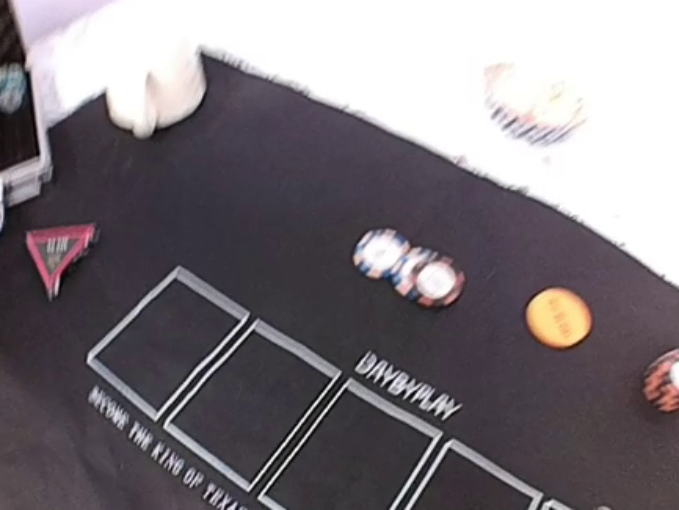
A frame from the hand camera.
**Which is further into the scene, the point at <334, 278> or the point at <496, 192>?**
The point at <496, 192>

**distance camera the point at <414, 386>
I need it in mm.**
344 mm

**How far is the point at <549, 476> from where the picture was taken? I need it in mm.**
306 mm

**From the camera's point of view, is the point at <452, 269> more than 200 mm away?**
Yes

